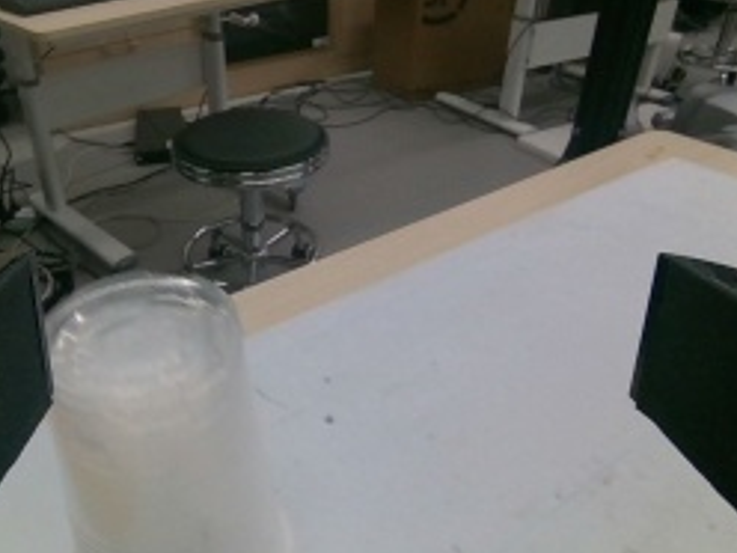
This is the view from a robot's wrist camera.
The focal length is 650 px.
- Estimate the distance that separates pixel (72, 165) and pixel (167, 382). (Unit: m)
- About 2.26 m.
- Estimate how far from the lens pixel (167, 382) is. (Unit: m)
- About 0.15 m.
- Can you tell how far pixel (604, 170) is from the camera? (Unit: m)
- About 0.73 m.
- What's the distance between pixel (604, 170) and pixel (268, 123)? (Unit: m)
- About 0.79 m.
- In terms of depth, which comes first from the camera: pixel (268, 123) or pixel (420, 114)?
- Pixel (268, 123).
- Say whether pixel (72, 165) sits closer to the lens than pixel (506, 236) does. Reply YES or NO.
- NO.
